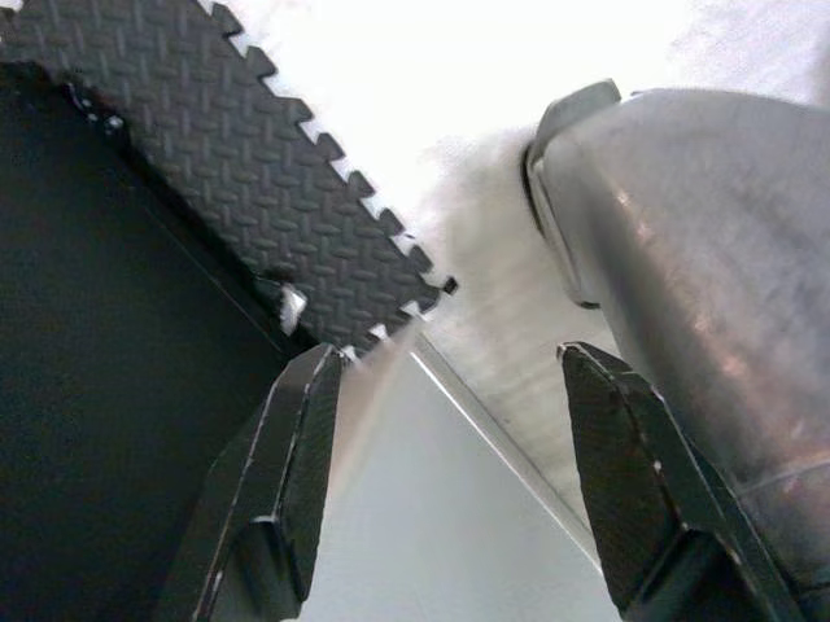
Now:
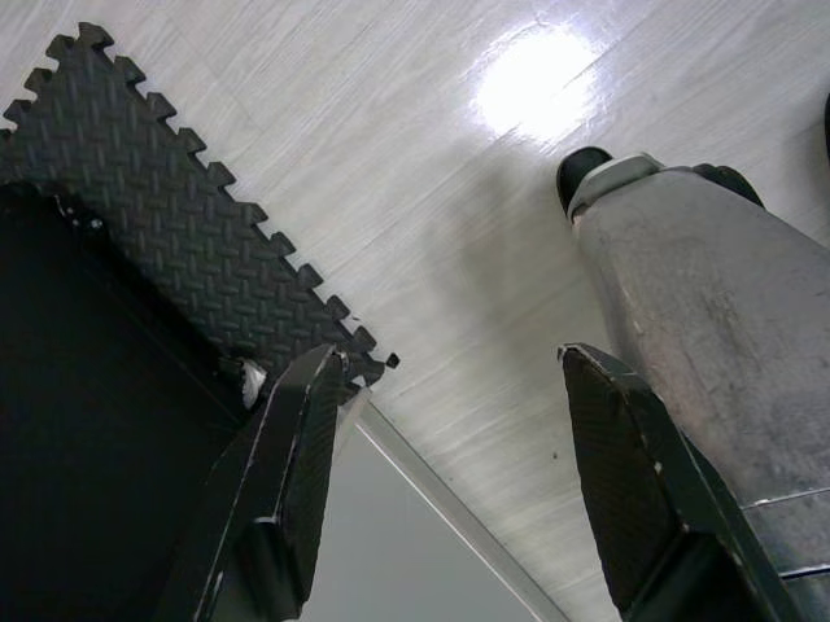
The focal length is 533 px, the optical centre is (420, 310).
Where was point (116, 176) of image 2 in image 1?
[138, 65]
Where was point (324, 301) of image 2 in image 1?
[375, 215]
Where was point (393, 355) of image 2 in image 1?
[451, 279]
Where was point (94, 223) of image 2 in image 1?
[112, 121]
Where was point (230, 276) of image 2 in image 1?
[268, 185]
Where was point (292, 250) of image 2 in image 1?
[340, 155]
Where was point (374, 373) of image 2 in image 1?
[429, 298]
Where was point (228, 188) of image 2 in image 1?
[269, 81]
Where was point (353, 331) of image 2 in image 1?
[406, 251]
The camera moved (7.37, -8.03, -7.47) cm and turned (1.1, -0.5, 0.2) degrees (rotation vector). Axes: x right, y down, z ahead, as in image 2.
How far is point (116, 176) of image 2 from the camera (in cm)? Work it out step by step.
Match in image 1: (138, 65)
Lens distortion: small
With the camera's turn undone = (138, 65) rotated by (-1.1, 0.5, -0.2) degrees = (145, 79)
Parallax in y = 79 − 176 = -97 px
Pixels from centre = 79 − 310 = -231 px
Depth = (focal length × move down − pixels from centre × move ahead) ÷ parallax = (533 × (-8.03) − (-231) × (-7.47)) ÷ (-97) = (-4279.99 − 1725.57) ÷ (-97) = -6005.56 ÷ (-97) = 61.9 cm
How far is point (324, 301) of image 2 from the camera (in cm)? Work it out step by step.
Match in image 1: (375, 215)
Lens distortion: small
With the camera's turn undone = (375, 215) rotated by (-1.1, 0.5, -0.2) degrees = (380, 226)
Parallax in y = 226 − 301 = -75 px
Pixels from centre = 226 − 310 = -84 px
Depth = (focal length × move down − pixels from centre × move ahead) ÷ parallax = (533 × (-8.03) − (-84) × (-7.47)) ÷ (-75) = (-4279.99 − 627.48) ÷ (-75) = -4907.47 ÷ (-75) = 65.4 cm
